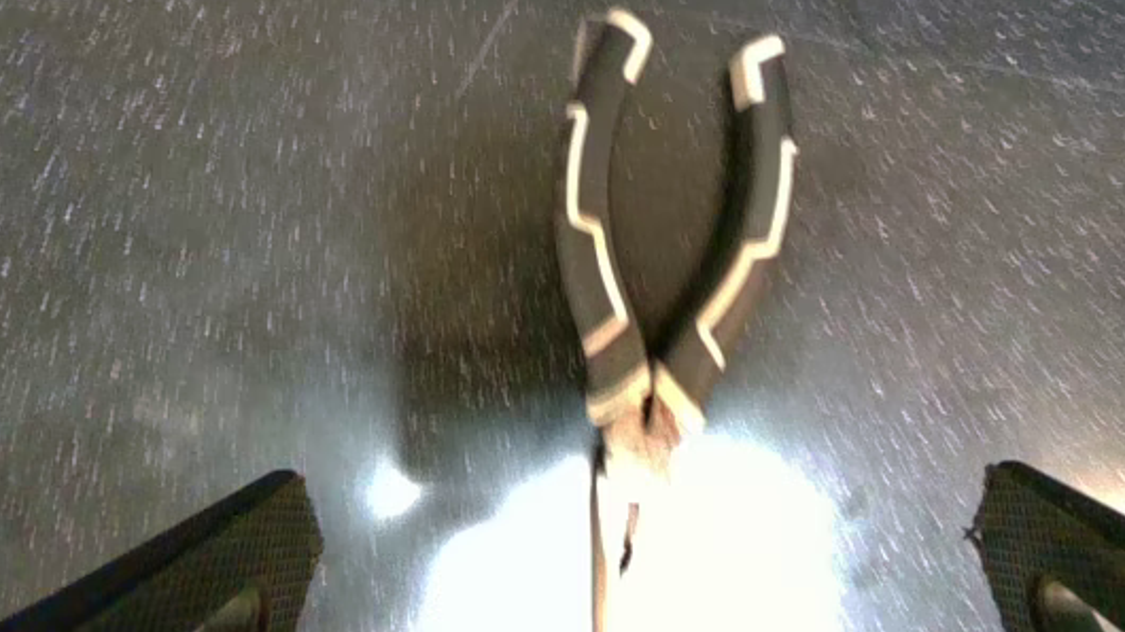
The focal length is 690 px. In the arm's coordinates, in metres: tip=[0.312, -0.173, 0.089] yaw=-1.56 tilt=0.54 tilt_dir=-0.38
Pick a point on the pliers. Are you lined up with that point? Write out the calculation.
Pliers: at (743, 274)
Where the gripper would land: (586, 416)
Offset right in the picture: about 0.036 m
Offset up in the picture: about 0.035 m
Picture right, in the arm's axes = (cos(yaw), sin(yaw)) = (cos(-1.56), sin(-1.56)) = (0.011, -1.000)
Picture up, in the arm's axes = (-sin(yaw), cos(yaw)) = (1.000, 0.011)
Move = offset right * picture right + offset up * picture up = 0.036 * (0.011, -1.000) + 0.035 * (1.000, 0.011) = (0.035, -0.036) m
Goal = tip + move = (0.312, -0.173) + (0.035, -0.036) = (0.347, -0.209) m
Length of the move = sqrt(0.035^2 + (-0.036)^2) = 0.050 m
Lined up (within 0.02 m)? 0.050 >= 0.02, so no
